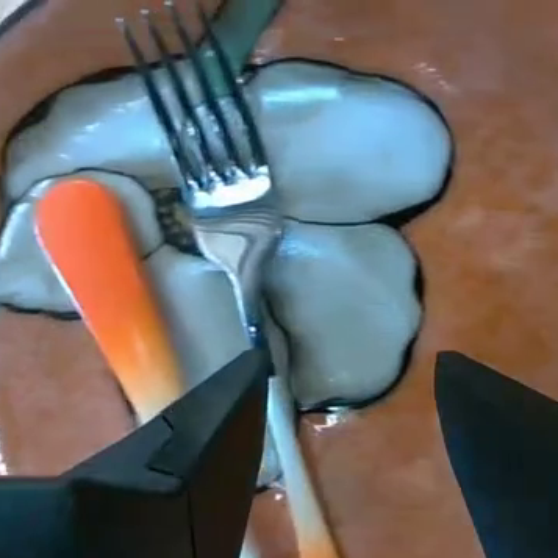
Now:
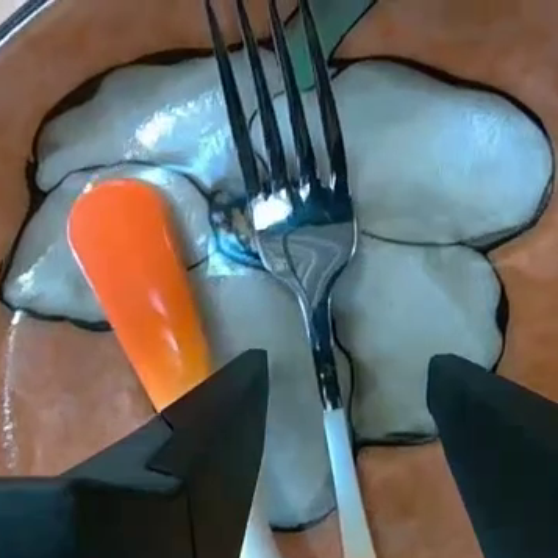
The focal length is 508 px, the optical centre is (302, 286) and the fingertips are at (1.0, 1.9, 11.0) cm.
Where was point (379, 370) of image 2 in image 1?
[312, 343]
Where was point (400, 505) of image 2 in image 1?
[340, 471]
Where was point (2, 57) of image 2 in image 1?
out of view
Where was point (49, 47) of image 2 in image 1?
[3, 77]
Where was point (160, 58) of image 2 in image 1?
[99, 77]
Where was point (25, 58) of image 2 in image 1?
out of view
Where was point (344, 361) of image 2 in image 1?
[281, 337]
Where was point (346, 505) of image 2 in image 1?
[292, 476]
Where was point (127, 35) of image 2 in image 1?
[69, 59]
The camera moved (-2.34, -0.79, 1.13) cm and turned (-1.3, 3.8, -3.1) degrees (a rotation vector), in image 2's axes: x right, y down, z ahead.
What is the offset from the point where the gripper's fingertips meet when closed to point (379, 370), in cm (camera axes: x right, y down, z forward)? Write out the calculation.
Same point in image 1: (312, 343)
Lens distortion: small
Corrected for the turn = (312, 343) rotated by (1.3, -3.8, 3.1) degrees = (276, 331)
Disparity in x = 276 − 379 = -103 px
Pixels from centre = 276 − 302 = -26 px
Depth = (focal length × move right − pixels from centre × move ahead) / disparity = (508 × (-2.34) − (-26) × 1.13) / (-103) = (-1188.72 − (-29.38)) / (-103) = -1159.34 / (-103) = 11.3 cm
Right of the camera = (x − centre x) × depth / focal length = (379 − 302) × 11.3 / 508 = 1.7 cm
Down from the camera = (y − centre y) × depth / focal length = (370 − 286) × 11.3 / 508 = 1.9 cm
Offset = (right, down, depth) − fingertips = (1.7, 1.9, 11.3) − (1.0, 1.9, 11.0) = (0.7, 0.0, 0.3) cm
Between the fingers? yes
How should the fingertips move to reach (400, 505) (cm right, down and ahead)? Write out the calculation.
Same point in image 1: (340, 471)
Lens distortion: small
Corrected for the turn = (340, 471) rotated by (1.3, -3.8, 3.1) degrees = (296, 459)
Disparity in x = 296 − 400 = -104 px
Pixels from centre = 296 − 302 = -6 px
Depth = (focal length × move right − pixels from centre × move ahead) / disparity = (508 × (-2.34) − (-6) × 1.13) / (-104) = (-1188.72 − (-6.78)) / (-104) = -1181.94 / (-104) = 11.4 cm
Right of the camera = (x − centre x) × depth / focal length = (400 − 302) × 11.4 / 508 = 2.2 cm
Down from the camera = (y − centre y) × depth / focal length = (505 − 286) × 11.4 / 508 = 4.9 cm
Offset = (right, down, depth) − fingertips = (2.2, 4.9, 11.4) − (1.0, 1.9, 11.0) = (1.2, 3.0, 0.4) cm
Between the fingers? no
